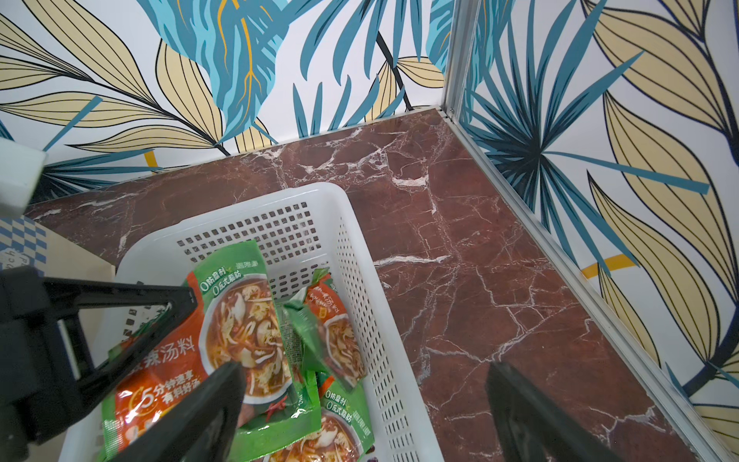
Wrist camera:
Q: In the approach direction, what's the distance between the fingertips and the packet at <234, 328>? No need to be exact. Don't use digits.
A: eight centimetres
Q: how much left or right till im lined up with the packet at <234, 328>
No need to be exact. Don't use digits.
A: left by nine centimetres
